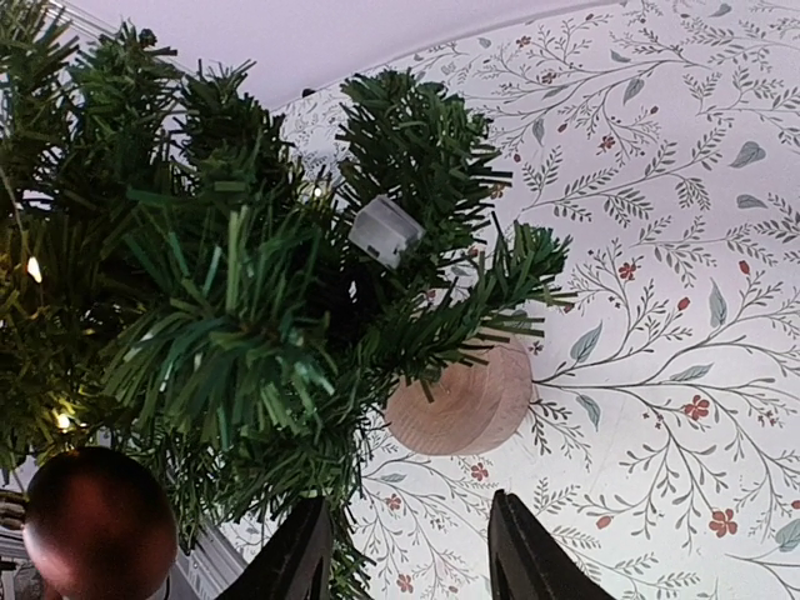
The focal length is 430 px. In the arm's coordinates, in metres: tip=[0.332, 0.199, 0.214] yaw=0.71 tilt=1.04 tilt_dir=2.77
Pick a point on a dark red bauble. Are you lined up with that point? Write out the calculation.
Dark red bauble: at (98, 531)
Going straight down, the gripper lands at: (606, 474)
Gap right in the picture ≈ -0.053 m
Gap up in the picture ≈ -0.011 m
Picture right, in the arm's axes = (cos(yaw), sin(yaw)) = (cos(0.71), sin(0.71)) = (0.758, 0.652)
Picture up, in the arm's axes = (-sin(yaw), cos(yaw)) = (-0.652, 0.758)
Move = gap right * picture right + gap up * picture up = -0.053 * (0.758, 0.652) + (-0.011) * (-0.652, 0.758) = (-0.033, -0.043) m
Goal = tip + move = (0.332, 0.199) + (-0.033, -0.043) = (0.299, 0.156) m
Length of the move = sqrt((-0.033)^2 + (-0.043)^2) = 0.054 m
Lined up (within 0.02 m)? 0.054 >= 0.02, so no
